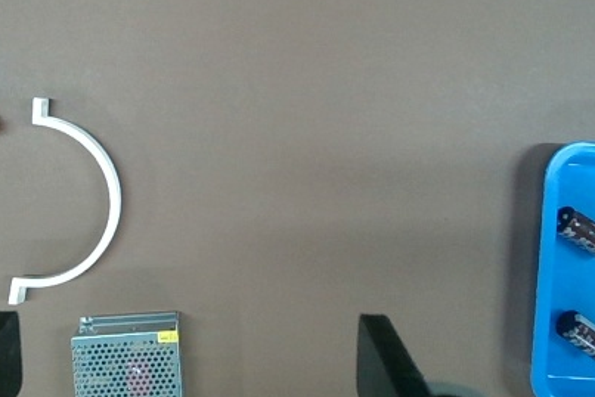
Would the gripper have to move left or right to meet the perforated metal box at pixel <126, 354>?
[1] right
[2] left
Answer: [2]
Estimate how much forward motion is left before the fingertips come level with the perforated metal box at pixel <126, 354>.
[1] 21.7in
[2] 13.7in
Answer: [2]
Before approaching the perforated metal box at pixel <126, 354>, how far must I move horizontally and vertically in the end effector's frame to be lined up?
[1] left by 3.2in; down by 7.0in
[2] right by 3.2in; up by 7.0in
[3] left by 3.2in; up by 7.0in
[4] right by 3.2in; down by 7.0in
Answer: [1]
